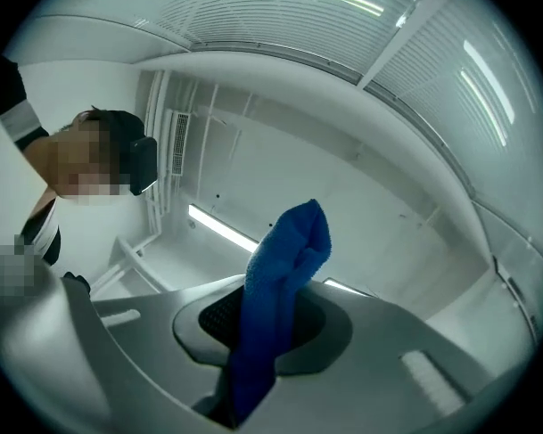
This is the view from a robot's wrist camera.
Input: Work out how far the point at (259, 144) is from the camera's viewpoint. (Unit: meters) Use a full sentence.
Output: The point at (259, 144) has a depth from the camera of 1.66 m.
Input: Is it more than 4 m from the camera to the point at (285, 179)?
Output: no
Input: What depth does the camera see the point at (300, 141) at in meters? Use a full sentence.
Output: The camera is separated from the point at (300, 141) by 1.53 m.
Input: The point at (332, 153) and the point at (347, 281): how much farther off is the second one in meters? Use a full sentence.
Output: The point at (347, 281) sits deeper in the scene than the point at (332, 153), by 0.70 m.
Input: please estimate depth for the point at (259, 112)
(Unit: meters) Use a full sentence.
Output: The point at (259, 112) is at a depth of 1.52 m.
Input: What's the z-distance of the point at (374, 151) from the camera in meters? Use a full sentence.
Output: Measured from the camera, the point at (374, 151) is 1.39 m away.
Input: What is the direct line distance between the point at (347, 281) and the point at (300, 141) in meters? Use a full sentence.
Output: The distance separating the point at (347, 281) and the point at (300, 141) is roughly 2.51 m.
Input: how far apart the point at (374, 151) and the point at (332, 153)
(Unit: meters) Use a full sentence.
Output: Taking depth into account, the point at (374, 151) and the point at (332, 153) are 0.59 m apart.
